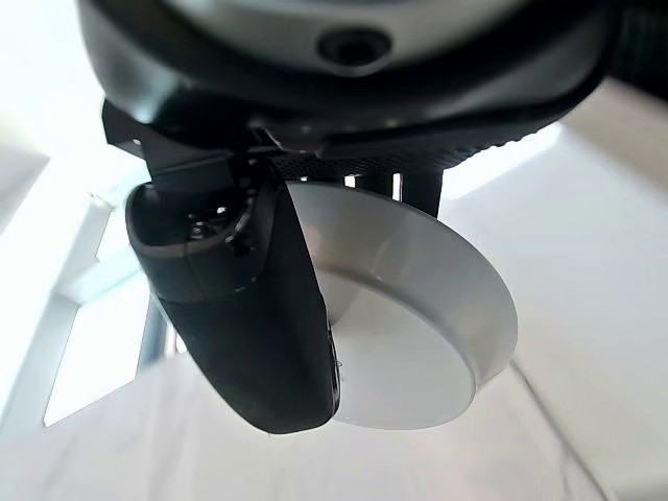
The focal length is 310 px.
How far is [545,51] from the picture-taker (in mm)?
43

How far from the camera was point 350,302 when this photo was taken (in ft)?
0.402

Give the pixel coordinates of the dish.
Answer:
(419, 346)

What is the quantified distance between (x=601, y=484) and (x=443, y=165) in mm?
624

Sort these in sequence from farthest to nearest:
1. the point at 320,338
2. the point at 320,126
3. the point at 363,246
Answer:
the point at 363,246 → the point at 320,338 → the point at 320,126

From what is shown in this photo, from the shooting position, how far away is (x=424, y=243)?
123 millimetres

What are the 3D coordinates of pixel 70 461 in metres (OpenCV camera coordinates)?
(-0.714, 0.541, 0.850)

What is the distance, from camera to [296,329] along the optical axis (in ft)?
0.225

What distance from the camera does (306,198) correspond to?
125mm

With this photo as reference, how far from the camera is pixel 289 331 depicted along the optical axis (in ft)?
0.221

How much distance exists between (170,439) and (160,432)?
0.166 feet

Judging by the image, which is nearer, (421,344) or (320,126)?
(320,126)

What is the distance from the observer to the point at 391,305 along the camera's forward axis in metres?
0.119

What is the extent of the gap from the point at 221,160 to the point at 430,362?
11.7 cm

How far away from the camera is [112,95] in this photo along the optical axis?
0.162 ft

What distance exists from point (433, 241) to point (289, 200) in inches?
2.94

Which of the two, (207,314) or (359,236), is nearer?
(207,314)

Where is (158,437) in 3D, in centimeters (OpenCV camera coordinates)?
(-44.7, 44.7, 80.8)
